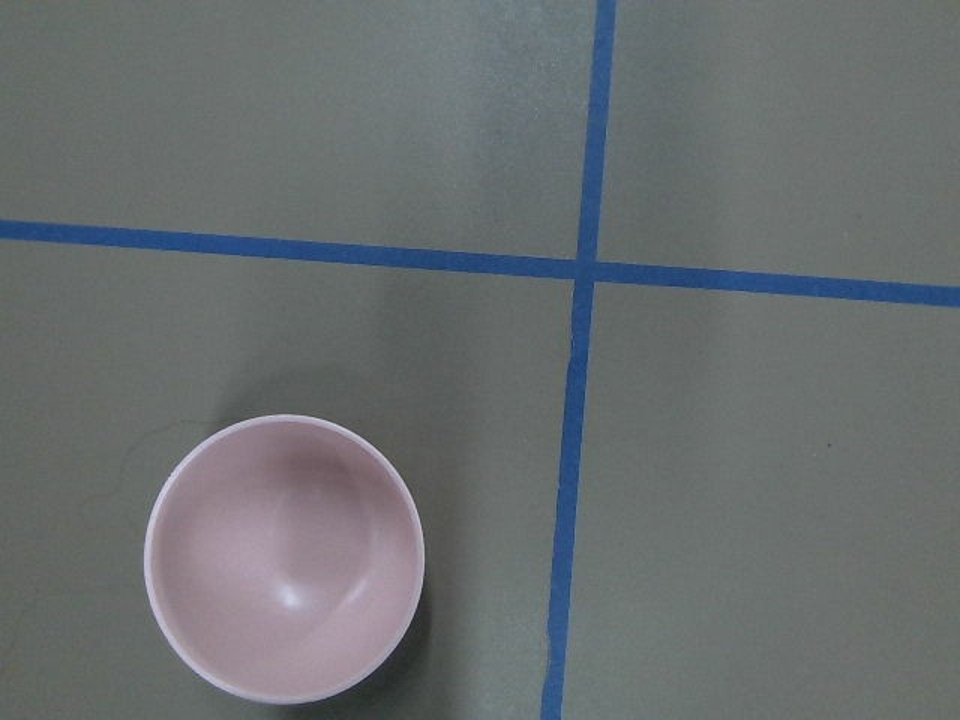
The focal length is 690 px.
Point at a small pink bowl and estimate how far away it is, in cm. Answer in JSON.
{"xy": [287, 557], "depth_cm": 34.7}
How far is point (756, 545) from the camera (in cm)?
34.0
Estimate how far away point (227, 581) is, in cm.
32.9
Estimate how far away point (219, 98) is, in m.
0.367
